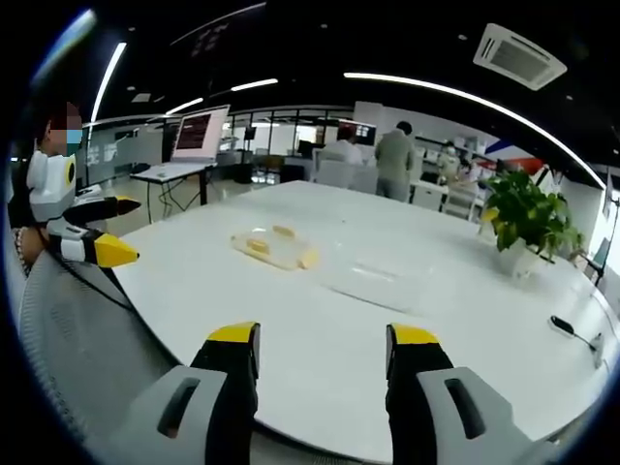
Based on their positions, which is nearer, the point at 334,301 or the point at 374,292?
the point at 334,301

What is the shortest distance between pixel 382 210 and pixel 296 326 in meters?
0.72

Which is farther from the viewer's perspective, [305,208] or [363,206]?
[363,206]

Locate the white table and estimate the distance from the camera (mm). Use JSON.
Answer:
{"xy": [426, 320], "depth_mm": 284}

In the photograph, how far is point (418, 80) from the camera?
2749 mm

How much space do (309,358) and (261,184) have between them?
16.255ft

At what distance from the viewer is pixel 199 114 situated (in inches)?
27.09

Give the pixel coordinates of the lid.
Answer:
(274, 246)

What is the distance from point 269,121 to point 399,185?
4327mm

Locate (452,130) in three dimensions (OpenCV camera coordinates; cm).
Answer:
(365.9, -289.8, 416.5)

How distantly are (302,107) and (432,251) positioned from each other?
5714 mm

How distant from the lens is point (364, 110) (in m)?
4.93

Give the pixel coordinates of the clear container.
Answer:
(373, 281)

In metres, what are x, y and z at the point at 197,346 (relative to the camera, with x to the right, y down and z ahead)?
(-0.152, 0.137, 0.196)

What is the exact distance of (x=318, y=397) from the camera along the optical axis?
0.17 metres

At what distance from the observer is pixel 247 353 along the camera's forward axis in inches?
2.91

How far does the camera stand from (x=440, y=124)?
4.25m

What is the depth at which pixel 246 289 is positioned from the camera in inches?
12.48

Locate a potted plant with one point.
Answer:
(523, 223)

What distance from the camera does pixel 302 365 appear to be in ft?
0.67

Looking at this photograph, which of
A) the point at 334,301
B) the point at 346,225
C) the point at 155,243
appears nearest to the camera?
the point at 334,301
